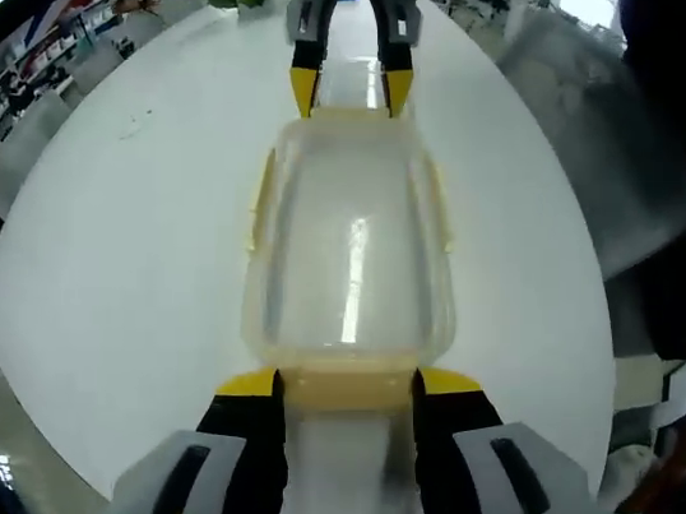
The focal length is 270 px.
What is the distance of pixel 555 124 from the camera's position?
0.27 m

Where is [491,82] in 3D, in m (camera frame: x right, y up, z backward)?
(0.236, 0.273, -0.314)

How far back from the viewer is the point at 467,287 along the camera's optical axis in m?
0.18

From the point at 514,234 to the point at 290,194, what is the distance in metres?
0.19

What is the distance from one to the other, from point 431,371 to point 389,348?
55 mm

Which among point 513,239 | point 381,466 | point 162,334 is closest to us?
point 381,466

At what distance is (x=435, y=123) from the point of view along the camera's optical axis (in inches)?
10.18

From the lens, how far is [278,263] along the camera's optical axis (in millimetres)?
189

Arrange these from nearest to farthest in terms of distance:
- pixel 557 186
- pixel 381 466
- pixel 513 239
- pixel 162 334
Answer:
pixel 381 466
pixel 162 334
pixel 513 239
pixel 557 186

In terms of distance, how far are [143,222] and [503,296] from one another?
328mm

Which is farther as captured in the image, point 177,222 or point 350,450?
point 177,222

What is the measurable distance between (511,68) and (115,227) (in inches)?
26.69

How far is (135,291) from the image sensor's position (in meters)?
0.19

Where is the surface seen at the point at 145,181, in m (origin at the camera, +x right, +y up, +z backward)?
(-0.226, 0.083, -0.241)

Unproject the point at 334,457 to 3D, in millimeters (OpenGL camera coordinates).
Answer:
(-5, -126, -136)

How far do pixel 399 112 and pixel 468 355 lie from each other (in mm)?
190

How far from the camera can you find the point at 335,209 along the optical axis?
19.9cm

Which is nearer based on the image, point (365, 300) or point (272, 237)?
point (365, 300)

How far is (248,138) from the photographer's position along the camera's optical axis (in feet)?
0.84

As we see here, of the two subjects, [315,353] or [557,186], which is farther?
[557,186]

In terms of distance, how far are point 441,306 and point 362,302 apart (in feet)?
0.18

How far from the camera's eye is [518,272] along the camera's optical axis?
18.3 centimetres

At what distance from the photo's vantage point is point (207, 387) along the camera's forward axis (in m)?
0.15
